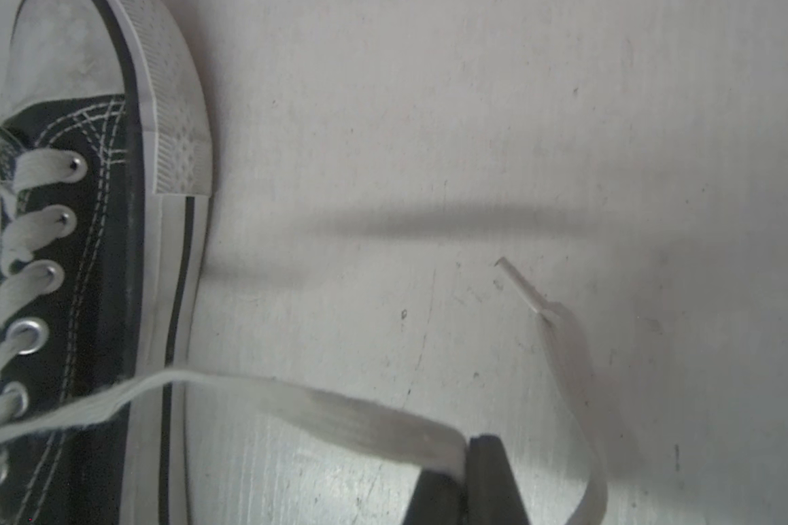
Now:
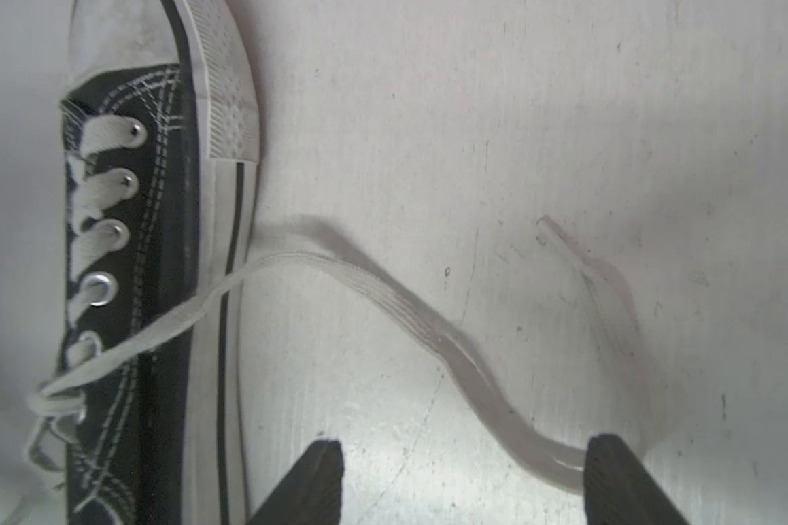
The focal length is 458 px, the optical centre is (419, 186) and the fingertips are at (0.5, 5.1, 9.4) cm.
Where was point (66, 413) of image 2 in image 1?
out of view
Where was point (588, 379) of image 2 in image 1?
[544, 427]
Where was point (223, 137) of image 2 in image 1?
[171, 171]
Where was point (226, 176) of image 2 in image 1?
[174, 211]
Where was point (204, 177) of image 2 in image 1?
[149, 213]
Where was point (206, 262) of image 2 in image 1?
[150, 302]
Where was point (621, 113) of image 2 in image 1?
[578, 158]
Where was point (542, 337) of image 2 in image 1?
[498, 383]
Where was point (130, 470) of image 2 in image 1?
out of view
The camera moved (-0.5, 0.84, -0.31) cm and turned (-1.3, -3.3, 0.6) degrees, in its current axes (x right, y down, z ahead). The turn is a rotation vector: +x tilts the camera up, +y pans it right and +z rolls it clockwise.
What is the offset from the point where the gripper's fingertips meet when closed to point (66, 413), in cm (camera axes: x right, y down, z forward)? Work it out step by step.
Match in image 1: out of view, so can't triangulate
Depth ≈ 14.8 cm
Right of the camera ≈ -11.5 cm
Down from the camera ≈ 6.9 cm
Offset = (right, down, depth) − fingertips = (-11.5, 6.9, 14.8) − (0.5, 5.1, 9.4) = (-12.0, 1.8, 5.4) cm
Between the fingers? no
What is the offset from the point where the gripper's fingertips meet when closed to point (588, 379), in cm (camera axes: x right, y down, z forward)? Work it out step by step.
Match in image 1: (544, 427)
Lens distortion: small, but non-square pixels can throw off triangulation
Depth ≈ 12.7 cm
Right of the camera ≈ 4.7 cm
Down from the camera ≈ 5.0 cm
Offset = (right, down, depth) − fingertips = (4.7, 5.0, 12.7) − (0.5, 5.1, 9.4) = (4.2, -0.1, 3.3) cm
Between the fingers? no
